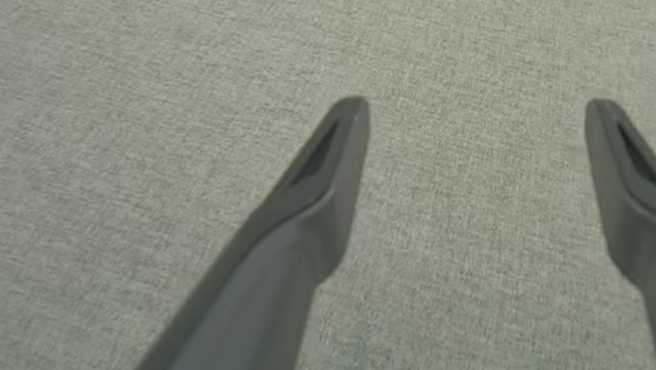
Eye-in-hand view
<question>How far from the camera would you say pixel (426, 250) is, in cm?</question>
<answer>Looks like 17.0 centimetres.</answer>
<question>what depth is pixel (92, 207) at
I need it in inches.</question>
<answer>I'd estimate 7.3 inches.</answer>
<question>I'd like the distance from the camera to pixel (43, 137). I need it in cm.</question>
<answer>Roughly 19.8 centimetres from the viewpoint.</answer>
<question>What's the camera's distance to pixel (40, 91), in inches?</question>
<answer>I'd say 8.2 inches.</answer>
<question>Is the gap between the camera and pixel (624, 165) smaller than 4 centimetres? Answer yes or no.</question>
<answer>No.</answer>
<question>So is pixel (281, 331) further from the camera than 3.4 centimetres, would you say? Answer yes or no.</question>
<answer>Yes.</answer>
